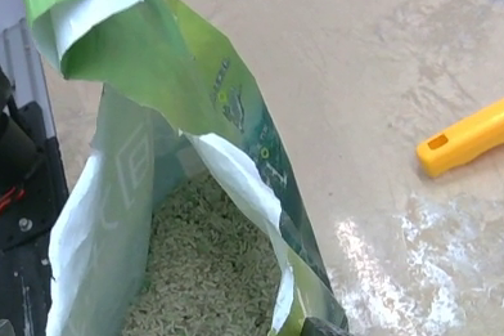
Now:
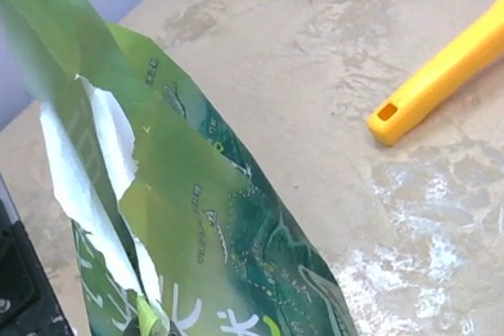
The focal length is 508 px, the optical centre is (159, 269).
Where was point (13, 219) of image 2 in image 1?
[49, 133]
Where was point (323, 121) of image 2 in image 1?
[377, 131]
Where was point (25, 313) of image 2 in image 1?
[44, 237]
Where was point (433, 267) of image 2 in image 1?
[430, 319]
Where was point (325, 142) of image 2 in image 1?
[373, 154]
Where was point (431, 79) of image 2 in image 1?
[496, 130]
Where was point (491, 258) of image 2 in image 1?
[485, 328]
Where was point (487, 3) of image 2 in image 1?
out of view
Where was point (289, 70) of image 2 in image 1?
[362, 59]
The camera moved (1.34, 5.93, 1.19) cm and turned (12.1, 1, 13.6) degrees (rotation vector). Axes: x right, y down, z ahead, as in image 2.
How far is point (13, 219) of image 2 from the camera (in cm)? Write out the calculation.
In image 1: (49, 133)
Lens distortion: small
Corrected for the turn = (49, 133) rotated by (-12.1, -1, -13.6) degrees = (27, 272)
Disparity in y = 272 − 219 = 53 px
Pixels from centre = 272 − 269 = 3 px
Depth = (focal length × move down − pixels from centre × move ahead) / disparity = (508 × 5.93 − 3 × 1.19) / 53 = (3012.44 − 3.57) / 53 = 3008.87 / 53 = 56.8 cm
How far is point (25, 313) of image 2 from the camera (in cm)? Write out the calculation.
In image 1: (44, 237)
Lens distortion: small
Corrected for the turn = (44, 237) rotated by (-12.1, -1, -13.6) degrees = (41, 374)
Disparity in y = 374 − 313 = 61 px
Pixels from centre = 374 − 269 = 105 px
Depth = (focal length × move down − pixels from centre × move ahead) / disparity = (508 × 5.93 − 105 × 1.19) / 61 = (3012.44 − 124.95) / 61 = 2887.49 / 61 = 47.3 cm
